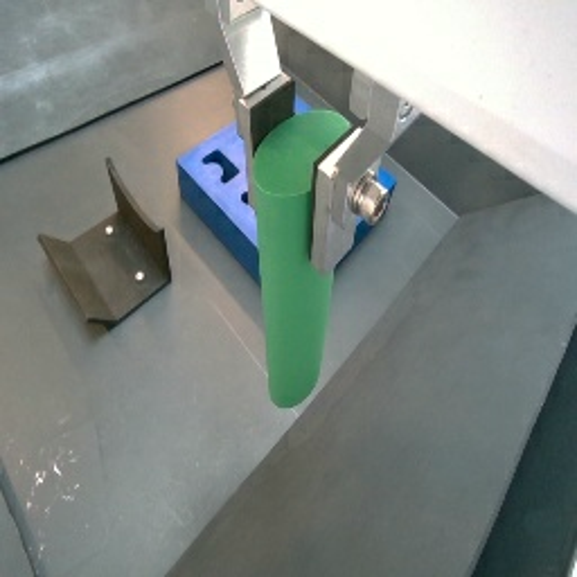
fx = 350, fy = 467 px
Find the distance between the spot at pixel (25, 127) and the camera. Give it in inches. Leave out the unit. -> 20.7
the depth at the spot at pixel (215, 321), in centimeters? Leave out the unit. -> 43.8
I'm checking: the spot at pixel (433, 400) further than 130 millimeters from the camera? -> yep
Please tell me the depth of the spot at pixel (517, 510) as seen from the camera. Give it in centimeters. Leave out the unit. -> 21.9
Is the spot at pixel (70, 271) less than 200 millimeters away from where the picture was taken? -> nope
